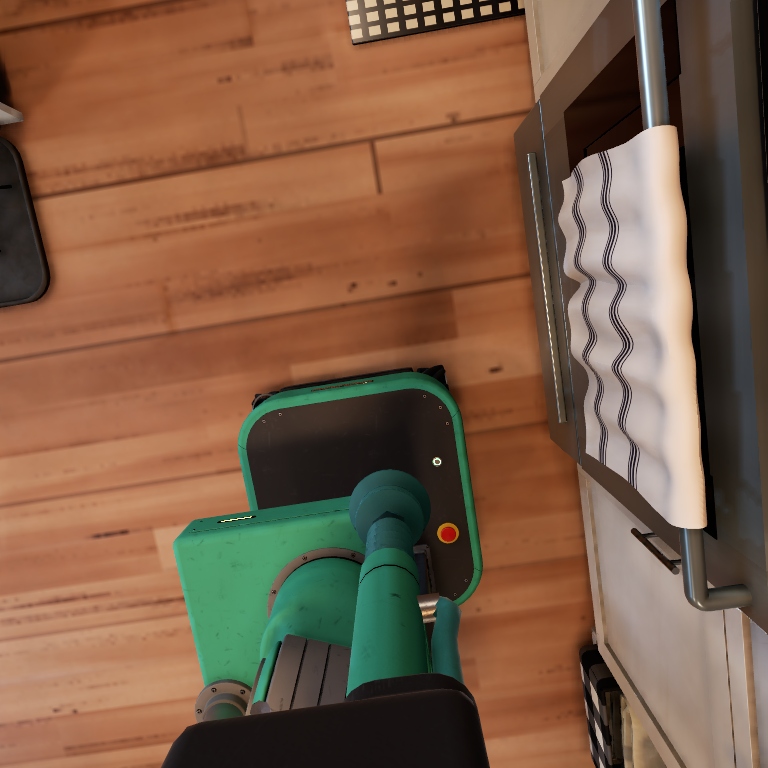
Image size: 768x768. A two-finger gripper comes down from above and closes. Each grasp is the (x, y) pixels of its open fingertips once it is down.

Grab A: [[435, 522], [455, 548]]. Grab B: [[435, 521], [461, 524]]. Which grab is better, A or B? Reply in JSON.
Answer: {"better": "A", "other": "slips"}

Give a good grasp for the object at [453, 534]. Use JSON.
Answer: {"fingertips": [[436, 536], [460, 530]]}

